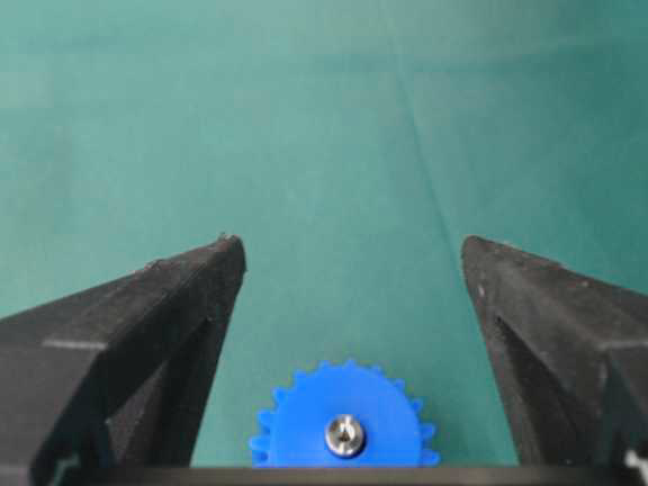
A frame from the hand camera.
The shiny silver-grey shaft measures 0.5 in across.
